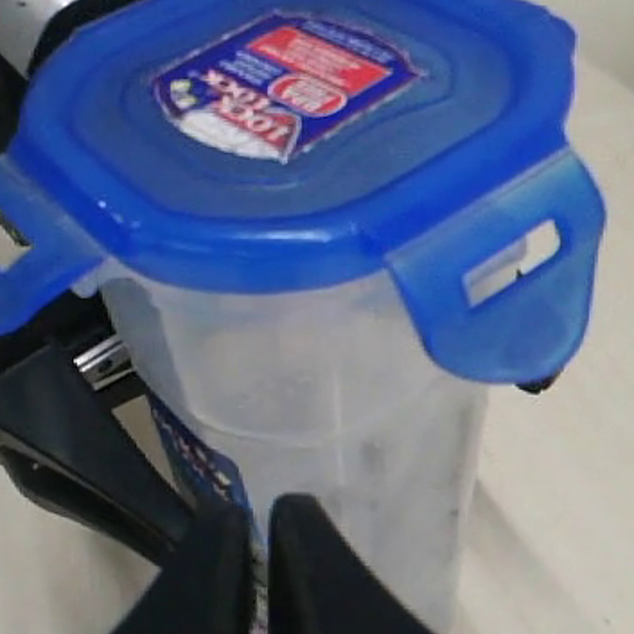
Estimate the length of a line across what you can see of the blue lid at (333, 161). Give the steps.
Physical size ≈ 8.7 cm
Edges: (18, 134), (589, 184)
Size in pixels = √((589 - 18)² + (184 - 134)²) = 573 px
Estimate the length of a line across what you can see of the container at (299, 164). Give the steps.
Physical size ≈ 9.5 cm
Edges: (25, 103), (569, 356)
Size in pixels = √((569 - 25)² + (356 - 103)²) = 600 px
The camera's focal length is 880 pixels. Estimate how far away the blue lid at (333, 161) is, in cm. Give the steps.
Distance from the camera = focal length × physical size / size in pixels = 880 × 8.7 / 573 = 13.4 cm
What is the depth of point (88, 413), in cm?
20.2
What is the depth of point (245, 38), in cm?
15.4
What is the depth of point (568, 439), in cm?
30.4
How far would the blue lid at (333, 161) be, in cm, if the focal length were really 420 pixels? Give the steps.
Distance from the camera = focal length × physical size / size in pixels = 420 × 8.7 / 573 = 6.4 cm
